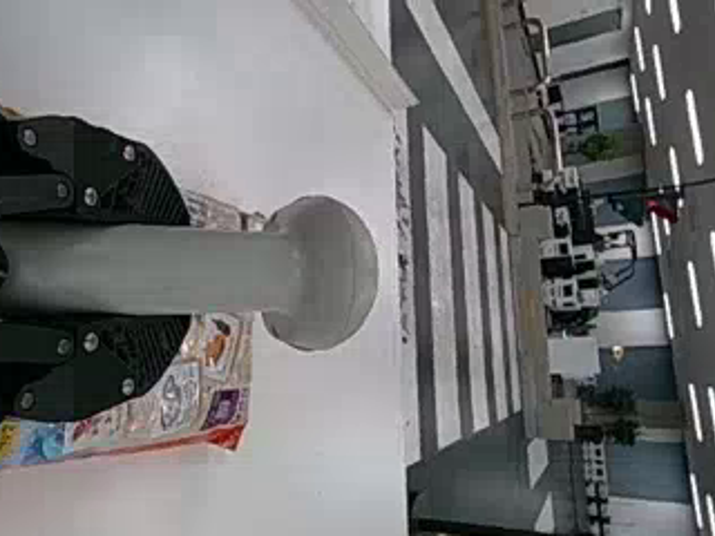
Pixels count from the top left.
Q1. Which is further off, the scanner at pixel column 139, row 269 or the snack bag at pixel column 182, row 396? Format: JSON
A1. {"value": "snack bag"}

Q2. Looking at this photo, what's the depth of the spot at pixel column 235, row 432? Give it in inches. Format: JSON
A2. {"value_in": 12.9}

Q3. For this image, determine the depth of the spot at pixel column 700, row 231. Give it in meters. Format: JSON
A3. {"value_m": 8.346}

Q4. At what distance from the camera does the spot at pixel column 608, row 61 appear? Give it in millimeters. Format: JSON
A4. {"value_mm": 13384}

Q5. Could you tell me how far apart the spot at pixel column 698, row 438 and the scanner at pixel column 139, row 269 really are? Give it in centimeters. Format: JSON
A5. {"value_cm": 1313.1}

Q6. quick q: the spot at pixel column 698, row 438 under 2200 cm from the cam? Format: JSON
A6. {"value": true}

